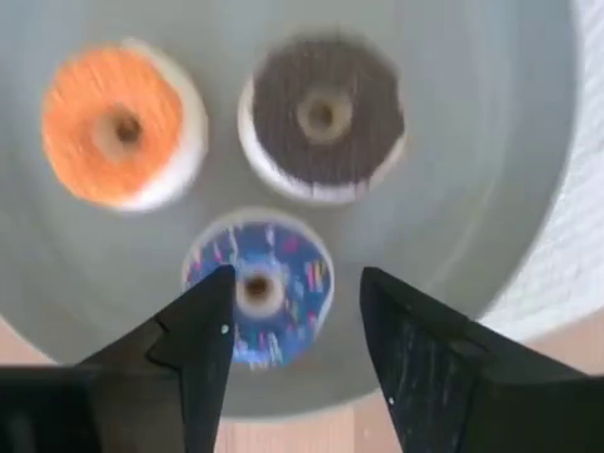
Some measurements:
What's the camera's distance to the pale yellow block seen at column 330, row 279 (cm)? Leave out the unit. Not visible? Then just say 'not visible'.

not visible

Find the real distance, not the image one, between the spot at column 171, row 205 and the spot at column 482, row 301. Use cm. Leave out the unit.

10.6

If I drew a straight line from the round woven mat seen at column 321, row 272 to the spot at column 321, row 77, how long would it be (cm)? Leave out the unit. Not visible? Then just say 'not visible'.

not visible

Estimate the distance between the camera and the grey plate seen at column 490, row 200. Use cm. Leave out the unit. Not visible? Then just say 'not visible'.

14.0

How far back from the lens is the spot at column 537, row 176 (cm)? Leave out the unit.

13.2

